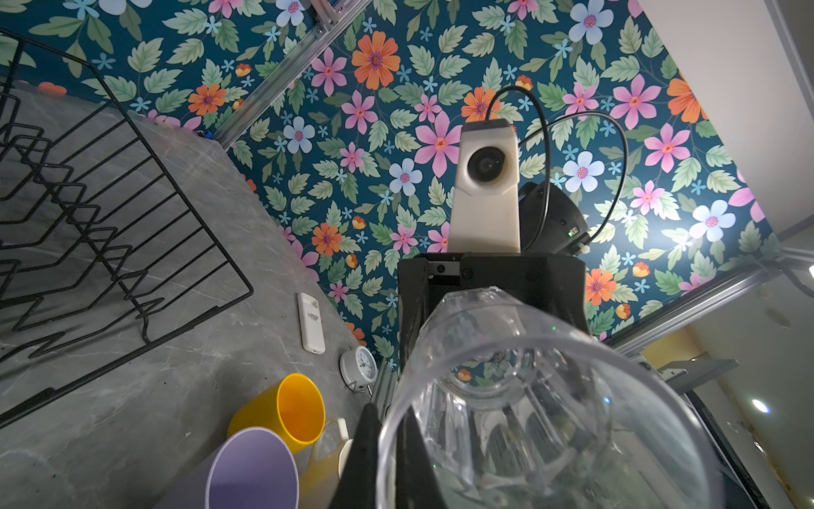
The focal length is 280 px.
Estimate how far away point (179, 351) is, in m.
0.367
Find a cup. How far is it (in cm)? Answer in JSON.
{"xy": [292, 412], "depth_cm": 38.6}
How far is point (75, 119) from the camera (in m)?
0.421
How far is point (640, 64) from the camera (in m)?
0.618
